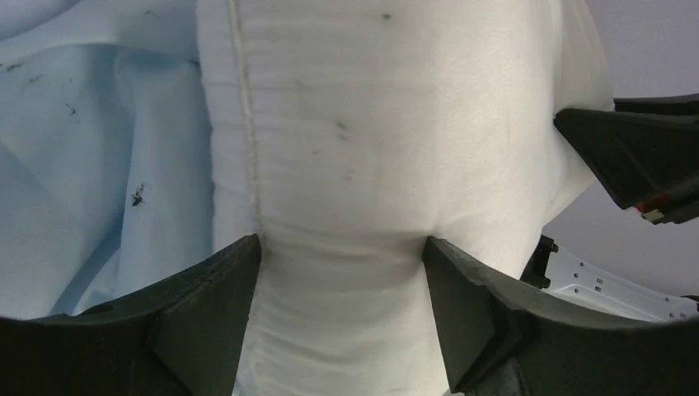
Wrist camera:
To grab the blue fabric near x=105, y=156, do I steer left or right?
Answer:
left
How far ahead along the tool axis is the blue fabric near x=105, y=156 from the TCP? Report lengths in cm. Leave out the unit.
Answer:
6.4
